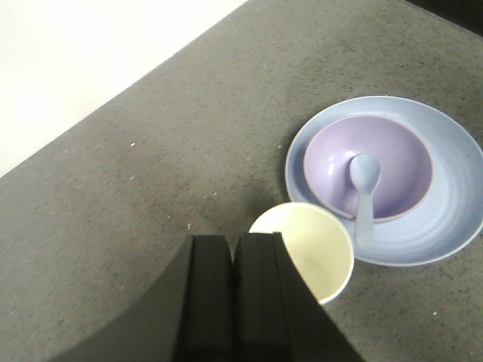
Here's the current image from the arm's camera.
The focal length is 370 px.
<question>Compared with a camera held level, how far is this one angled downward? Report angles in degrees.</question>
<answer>61</answer>
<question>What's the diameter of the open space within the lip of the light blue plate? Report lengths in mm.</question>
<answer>206</answer>
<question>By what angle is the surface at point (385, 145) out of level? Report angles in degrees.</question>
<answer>63</answer>
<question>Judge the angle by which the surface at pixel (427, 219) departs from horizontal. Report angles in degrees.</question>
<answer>0</answer>
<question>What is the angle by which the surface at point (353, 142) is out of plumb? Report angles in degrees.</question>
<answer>31</answer>
